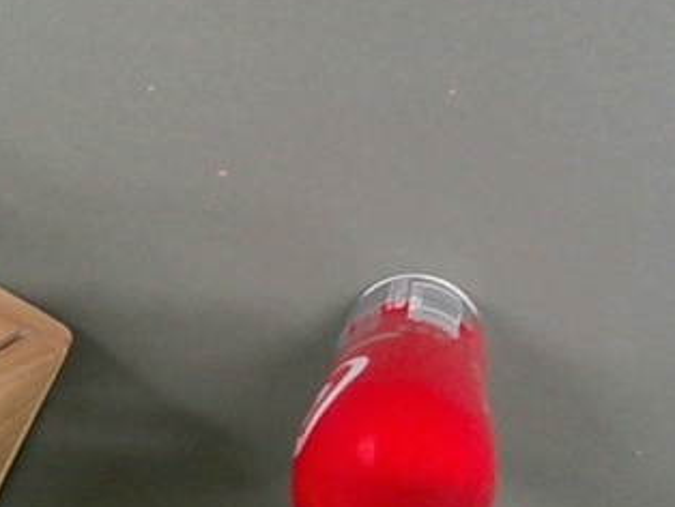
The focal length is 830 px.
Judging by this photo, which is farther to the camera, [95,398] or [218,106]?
[95,398]

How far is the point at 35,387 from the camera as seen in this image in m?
0.300

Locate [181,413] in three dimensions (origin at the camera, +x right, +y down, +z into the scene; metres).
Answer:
(-0.060, 0.063, 0.328)

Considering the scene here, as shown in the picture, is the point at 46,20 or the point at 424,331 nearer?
the point at 424,331

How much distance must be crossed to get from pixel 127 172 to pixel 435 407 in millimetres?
163

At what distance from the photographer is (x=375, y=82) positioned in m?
0.291

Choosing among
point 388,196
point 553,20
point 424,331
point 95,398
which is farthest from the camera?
point 95,398

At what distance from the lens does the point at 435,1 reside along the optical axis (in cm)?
28.3

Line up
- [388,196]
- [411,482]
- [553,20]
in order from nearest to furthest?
[411,482], [553,20], [388,196]

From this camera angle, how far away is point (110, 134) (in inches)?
12.05

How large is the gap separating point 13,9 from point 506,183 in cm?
18.3

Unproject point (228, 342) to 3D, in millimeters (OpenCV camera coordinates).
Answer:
(-41, 34, 319)

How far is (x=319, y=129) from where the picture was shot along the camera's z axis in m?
0.297

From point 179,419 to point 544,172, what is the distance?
0.169 m

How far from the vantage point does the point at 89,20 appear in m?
0.298

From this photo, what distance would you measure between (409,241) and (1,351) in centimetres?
14.6

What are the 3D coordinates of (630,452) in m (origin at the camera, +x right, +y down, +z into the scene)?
(0.114, 0.077, 0.312)

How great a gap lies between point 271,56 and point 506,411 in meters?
0.157

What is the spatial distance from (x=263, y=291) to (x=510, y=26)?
130 mm

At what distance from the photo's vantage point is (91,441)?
335mm

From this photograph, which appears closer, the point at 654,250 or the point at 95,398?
the point at 654,250

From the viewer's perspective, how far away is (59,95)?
0.305 m

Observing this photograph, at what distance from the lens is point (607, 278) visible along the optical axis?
0.298 meters
